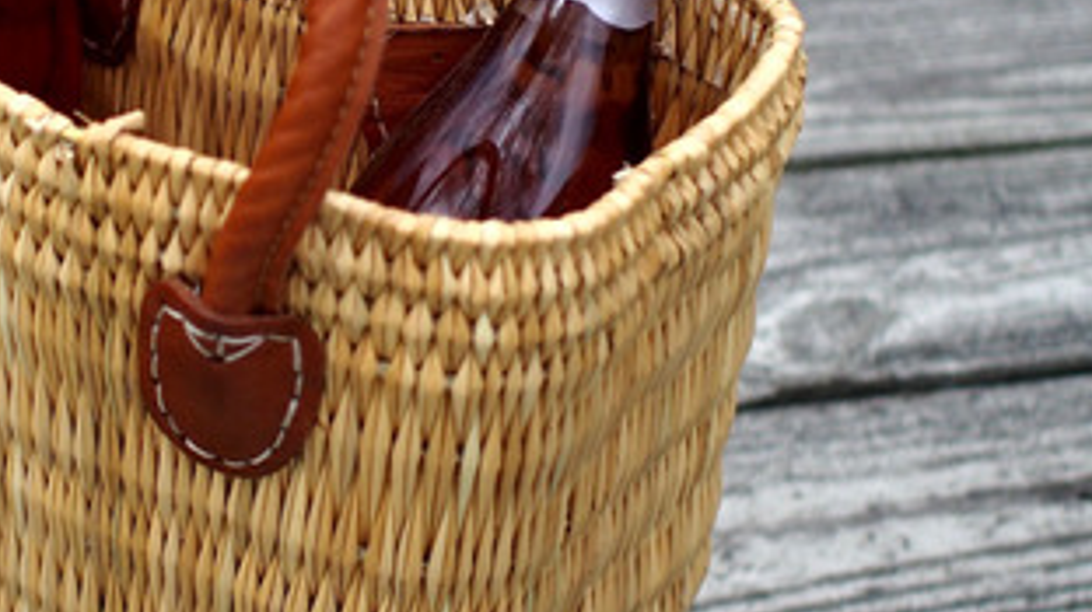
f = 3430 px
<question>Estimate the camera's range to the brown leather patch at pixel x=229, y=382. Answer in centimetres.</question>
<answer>82.2 centimetres</answer>
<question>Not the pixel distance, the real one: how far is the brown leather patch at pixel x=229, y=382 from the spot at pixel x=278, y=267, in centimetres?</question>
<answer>3.2 centimetres</answer>
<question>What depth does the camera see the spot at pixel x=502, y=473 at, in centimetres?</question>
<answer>83.6 centimetres</answer>
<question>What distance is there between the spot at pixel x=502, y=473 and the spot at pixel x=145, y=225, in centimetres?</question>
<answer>10.6 centimetres</answer>
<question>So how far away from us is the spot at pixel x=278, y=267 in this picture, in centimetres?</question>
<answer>81.4 centimetres</answer>
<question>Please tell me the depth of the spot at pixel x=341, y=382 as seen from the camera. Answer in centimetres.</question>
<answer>82.6 centimetres</answer>
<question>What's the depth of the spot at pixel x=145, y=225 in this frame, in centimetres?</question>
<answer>83.3 centimetres</answer>
